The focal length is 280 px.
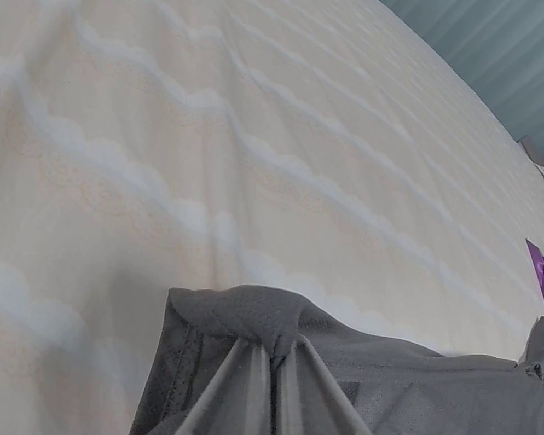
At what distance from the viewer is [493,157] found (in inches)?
22.55

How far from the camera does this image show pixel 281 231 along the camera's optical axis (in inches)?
6.57

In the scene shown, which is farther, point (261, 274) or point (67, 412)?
point (261, 274)

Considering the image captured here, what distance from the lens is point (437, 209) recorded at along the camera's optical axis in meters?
0.282

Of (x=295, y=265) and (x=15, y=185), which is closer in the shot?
(x=15, y=185)

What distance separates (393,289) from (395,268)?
0.059 ft

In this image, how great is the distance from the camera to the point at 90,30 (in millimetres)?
155

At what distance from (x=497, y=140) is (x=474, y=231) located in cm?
66.1

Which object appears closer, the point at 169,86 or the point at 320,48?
the point at 169,86

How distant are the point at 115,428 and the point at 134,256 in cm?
7.2

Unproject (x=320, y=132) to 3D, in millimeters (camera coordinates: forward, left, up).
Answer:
(231, -41, 71)

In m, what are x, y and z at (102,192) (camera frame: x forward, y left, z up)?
(0.124, 0.081, 0.011)

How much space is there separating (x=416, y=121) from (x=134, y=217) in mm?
384

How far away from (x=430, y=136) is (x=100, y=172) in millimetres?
409

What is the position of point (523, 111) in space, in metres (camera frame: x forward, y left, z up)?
(1.226, -1.448, 0.574)

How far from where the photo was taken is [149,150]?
0.146 m

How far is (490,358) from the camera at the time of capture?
0.205 m

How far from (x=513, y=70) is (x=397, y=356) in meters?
1.713

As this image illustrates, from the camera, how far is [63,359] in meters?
0.089

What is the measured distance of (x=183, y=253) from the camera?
132mm

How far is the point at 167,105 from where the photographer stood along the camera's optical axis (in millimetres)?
164

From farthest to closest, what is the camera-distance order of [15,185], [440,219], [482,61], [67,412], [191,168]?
[482,61] → [440,219] → [191,168] → [15,185] → [67,412]

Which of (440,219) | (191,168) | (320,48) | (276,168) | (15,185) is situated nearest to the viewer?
(15,185)
